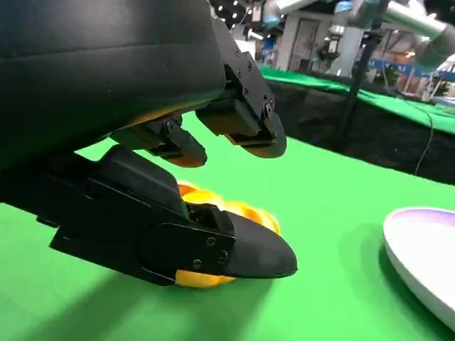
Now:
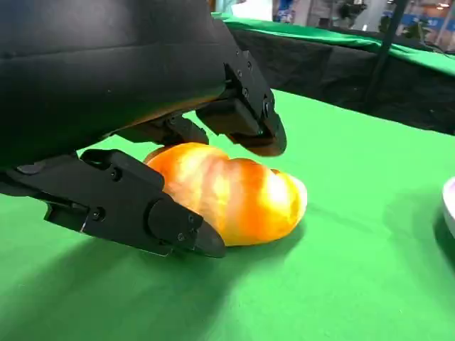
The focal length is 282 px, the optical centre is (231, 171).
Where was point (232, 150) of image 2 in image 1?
[214, 183]
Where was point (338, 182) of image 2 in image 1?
[304, 213]
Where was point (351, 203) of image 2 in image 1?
[314, 231]
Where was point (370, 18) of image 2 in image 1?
[344, 64]
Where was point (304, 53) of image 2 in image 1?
[282, 94]
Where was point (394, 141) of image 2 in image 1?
[357, 177]
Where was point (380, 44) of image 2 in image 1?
[349, 90]
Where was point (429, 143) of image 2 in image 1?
[387, 180]
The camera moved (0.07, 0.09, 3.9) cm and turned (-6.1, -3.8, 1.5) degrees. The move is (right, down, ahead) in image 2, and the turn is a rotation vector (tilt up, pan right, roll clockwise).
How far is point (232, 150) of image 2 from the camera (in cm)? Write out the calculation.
Match in image 1: (214, 183)
Lens distortion: small
With the camera's turn undone = (214, 183) rotated by (6.1, 3.8, -1.5) degrees = (233, 153)
Shift in y = 153 - 150 = 3 px, too small to triangulate
Estimated depth ~ 28.9 cm
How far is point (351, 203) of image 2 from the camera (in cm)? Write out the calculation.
Match in image 1: (314, 231)
Lens distortion: small
With the camera's turn undone = (314, 231) rotated by (6.1, 3.8, -1.5) degrees = (334, 199)
Shift in x = 334 - 351 = -17 px
Pixels from centre = 334 - 231 = 103 px
Depth = (focal length * move right - pixels from centre * move ahead) / shift = (282 * 0.07 - 103 * 3.9) / (-17) = (19.74 - 401.7) / (-17) = -381.96 / (-17) = 22.5 cm
